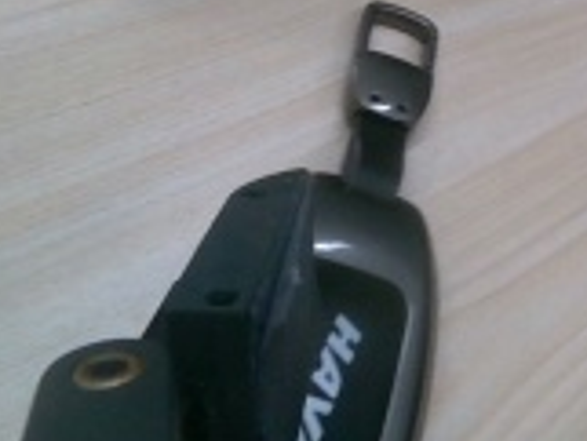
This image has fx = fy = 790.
Operator: Give the depth of the spot at pixel <278, 235> relative to the camera. Use m. Answer in JSON.
Robot: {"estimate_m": 0.089}
Operator: Which is further off, the spot at pixel <490, 187> or the car key fob at <340, 402>? Answer in JSON.
Robot: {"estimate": "spot at pixel <490, 187>"}
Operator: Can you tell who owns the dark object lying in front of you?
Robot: No, I can't tell its owner.
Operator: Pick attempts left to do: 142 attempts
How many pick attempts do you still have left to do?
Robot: I have 142 attempts left to do.
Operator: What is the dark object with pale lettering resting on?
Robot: It is resting on a light surface with a wood-grain look.
Operator: How far off is the spot at pixel <475, 114> from whoever took this picture? Use m. Answer in JSON.
Robot: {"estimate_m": 0.203}
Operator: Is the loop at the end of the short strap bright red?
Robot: No, it's dark grey.
